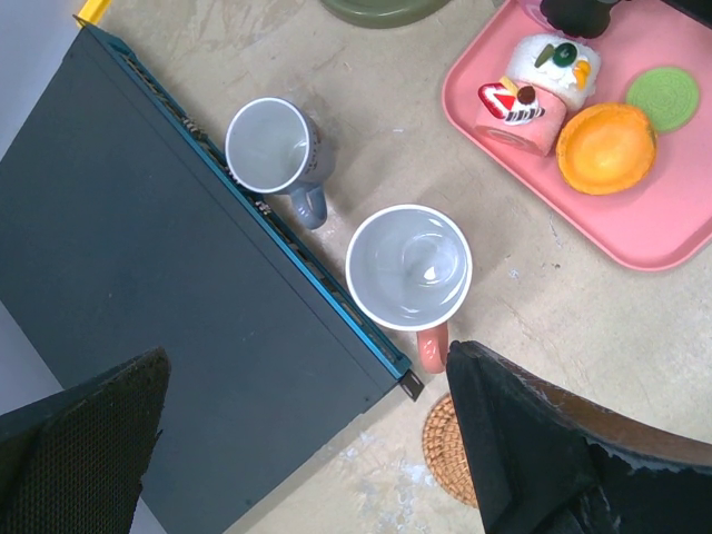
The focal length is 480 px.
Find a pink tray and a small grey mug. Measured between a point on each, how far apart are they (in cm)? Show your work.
Pink tray: at (650, 223), depth ≈ 34.4 cm
Small grey mug: at (279, 156), depth ≈ 35.6 cm
Gap across the image ≈ 27.5 cm
Depth gap = 35.6 - 34.4 = 1.2 cm
Straight-line distance = sqrt(gap across the image^2 + depth gap^2) = sqrt(27.5^2 + 1.2^2) = 27.5 cm
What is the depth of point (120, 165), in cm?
44.9
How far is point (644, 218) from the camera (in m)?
0.344
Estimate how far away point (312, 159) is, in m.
0.347
